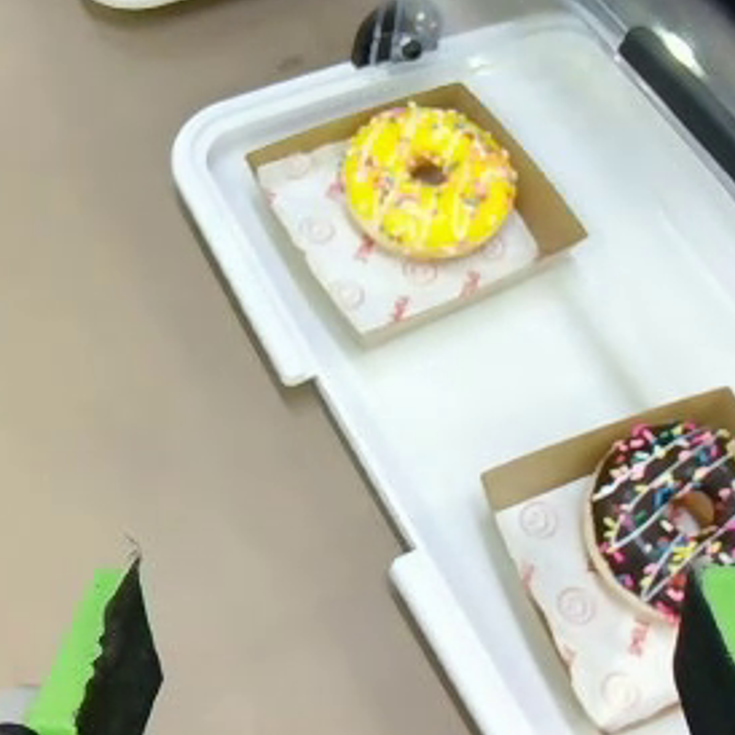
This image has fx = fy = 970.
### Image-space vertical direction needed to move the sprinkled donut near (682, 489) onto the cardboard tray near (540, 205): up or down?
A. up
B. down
A

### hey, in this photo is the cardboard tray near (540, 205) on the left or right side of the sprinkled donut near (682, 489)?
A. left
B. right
A

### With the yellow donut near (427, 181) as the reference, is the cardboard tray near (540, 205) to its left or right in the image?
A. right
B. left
A

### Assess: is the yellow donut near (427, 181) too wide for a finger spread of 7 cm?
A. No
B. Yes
B

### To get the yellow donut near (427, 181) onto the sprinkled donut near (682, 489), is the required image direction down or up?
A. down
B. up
A

